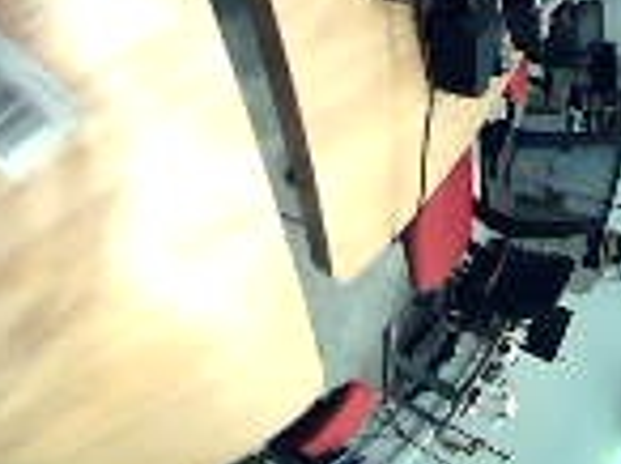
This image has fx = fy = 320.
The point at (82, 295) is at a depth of ten centimetres.
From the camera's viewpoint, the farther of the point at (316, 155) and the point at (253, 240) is the point at (316, 155).
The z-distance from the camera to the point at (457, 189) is one hundred seven centimetres.
